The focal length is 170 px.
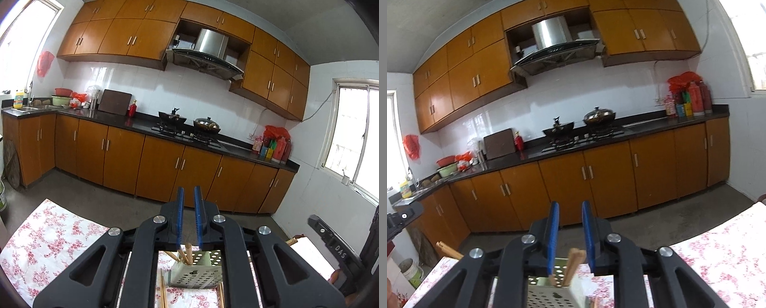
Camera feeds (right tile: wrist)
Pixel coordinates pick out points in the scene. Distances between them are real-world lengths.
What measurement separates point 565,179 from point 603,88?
1059 mm

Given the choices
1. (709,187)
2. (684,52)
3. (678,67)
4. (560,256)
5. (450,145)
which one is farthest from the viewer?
(450,145)

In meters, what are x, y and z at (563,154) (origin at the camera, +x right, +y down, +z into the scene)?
(-0.106, 0.006, 1.342)

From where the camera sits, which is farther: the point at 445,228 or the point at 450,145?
the point at 450,145

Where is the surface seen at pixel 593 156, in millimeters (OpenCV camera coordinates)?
(134, 21, 1334)

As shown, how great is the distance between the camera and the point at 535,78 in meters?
1.76

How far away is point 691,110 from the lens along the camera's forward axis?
1.48 metres

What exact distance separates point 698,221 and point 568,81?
1860 mm

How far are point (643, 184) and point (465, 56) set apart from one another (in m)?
2.23

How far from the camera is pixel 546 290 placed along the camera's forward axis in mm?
194

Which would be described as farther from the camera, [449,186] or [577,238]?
[449,186]

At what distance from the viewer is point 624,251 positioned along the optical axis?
0.219 ft

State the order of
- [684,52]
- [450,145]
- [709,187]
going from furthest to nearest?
[450,145] > [709,187] > [684,52]

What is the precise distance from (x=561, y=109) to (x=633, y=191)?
112.6 centimetres

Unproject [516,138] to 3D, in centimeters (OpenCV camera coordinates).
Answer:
(-67.4, -18.1, 183.5)

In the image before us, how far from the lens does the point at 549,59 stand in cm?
143.7

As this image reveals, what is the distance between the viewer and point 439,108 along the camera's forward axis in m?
1.50

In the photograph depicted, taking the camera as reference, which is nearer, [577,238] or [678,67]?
[577,238]

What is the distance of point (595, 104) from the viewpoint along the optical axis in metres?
1.79

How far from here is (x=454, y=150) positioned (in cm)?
200.1

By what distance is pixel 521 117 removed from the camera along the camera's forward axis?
6.097 ft

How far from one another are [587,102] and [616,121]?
36.5cm

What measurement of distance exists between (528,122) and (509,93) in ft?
1.38
